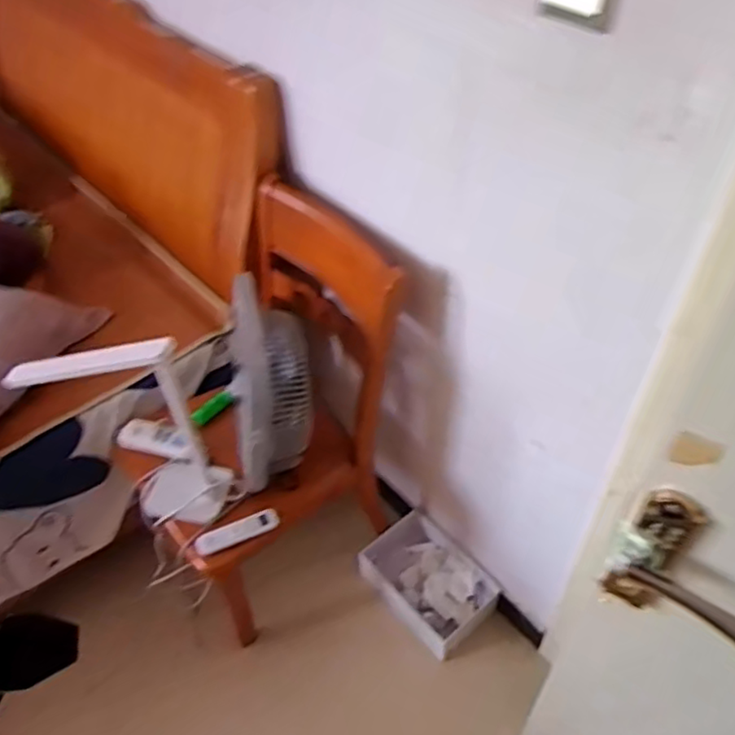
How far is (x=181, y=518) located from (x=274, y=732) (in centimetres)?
57.4

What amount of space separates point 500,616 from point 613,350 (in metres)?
0.755

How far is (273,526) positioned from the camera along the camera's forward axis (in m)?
1.251

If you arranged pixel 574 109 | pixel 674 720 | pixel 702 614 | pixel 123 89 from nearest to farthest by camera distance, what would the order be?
pixel 702 614, pixel 574 109, pixel 674 720, pixel 123 89

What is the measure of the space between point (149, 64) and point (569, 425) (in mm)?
1231

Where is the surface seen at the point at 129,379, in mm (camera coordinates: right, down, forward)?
(-508, 26, 1417)

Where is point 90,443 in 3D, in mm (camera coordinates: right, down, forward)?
(-595, 163, 1433)

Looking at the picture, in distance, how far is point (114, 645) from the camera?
4.879 ft

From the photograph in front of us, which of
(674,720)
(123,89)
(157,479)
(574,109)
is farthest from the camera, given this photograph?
(123,89)

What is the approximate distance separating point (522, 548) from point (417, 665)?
376 mm

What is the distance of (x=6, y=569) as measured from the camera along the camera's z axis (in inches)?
56.64

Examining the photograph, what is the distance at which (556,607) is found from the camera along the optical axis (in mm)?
1328

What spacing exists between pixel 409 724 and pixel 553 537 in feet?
1.773

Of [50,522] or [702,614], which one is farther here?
[50,522]

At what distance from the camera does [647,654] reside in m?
1.177

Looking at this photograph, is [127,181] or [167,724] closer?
[167,724]

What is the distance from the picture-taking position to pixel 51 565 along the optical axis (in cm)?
149.2

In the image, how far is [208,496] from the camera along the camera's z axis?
1.271 m

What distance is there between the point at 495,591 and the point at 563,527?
342 millimetres

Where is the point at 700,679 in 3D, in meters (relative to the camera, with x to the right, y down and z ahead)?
(0.589, 0.550, 1.109)

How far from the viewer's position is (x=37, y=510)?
143.3cm

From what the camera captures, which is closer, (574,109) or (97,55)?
(574,109)

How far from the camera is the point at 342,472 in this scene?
4.409 feet
